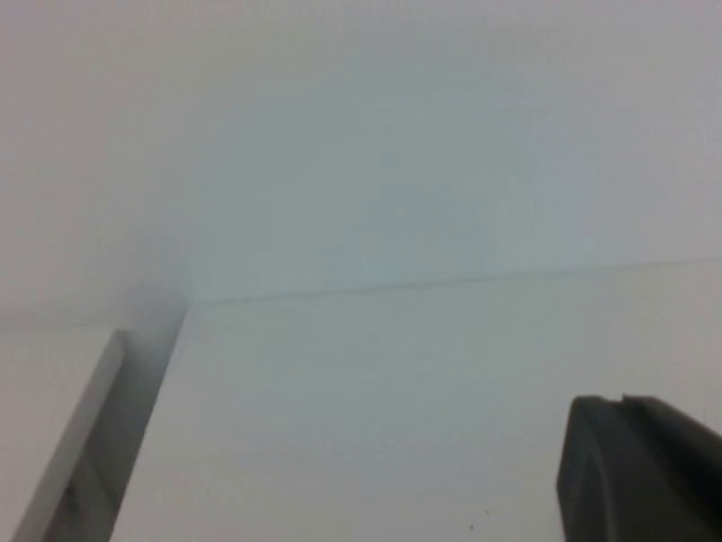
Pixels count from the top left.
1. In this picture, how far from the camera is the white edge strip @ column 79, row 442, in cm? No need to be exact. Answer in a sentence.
The white edge strip @ column 79, row 442 sits about 56 centimetres away.
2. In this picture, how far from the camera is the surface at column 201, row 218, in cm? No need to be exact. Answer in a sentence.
The surface at column 201, row 218 sits about 60 centimetres away.
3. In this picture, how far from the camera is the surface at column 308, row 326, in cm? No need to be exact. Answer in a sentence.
The surface at column 308, row 326 sits about 61 centimetres away.
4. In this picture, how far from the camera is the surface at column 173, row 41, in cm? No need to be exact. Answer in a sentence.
The surface at column 173, row 41 sits about 52 centimetres away.
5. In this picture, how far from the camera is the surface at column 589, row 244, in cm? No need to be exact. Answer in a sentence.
The surface at column 589, row 244 sits about 62 centimetres away.
